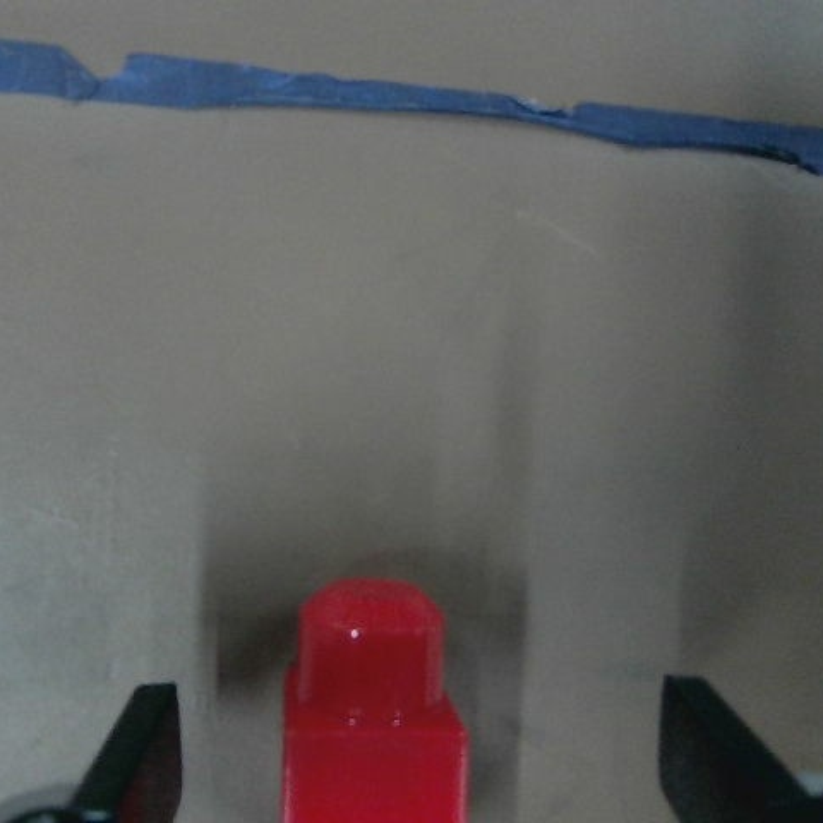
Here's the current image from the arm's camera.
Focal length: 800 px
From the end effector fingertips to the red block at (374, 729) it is 1 inch.
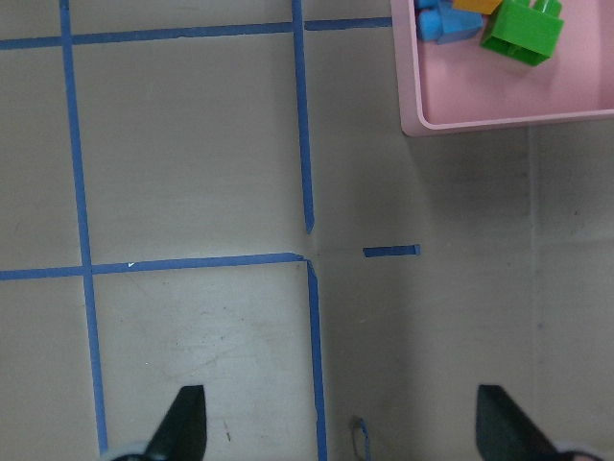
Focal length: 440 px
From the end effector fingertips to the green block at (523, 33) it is 16 inches.
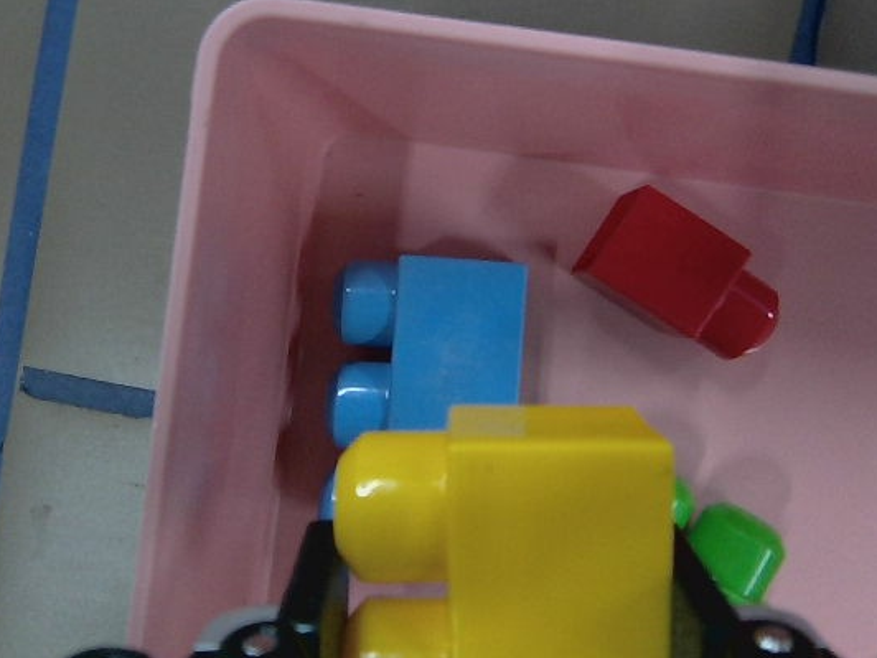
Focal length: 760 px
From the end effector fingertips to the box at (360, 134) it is 6 inches.
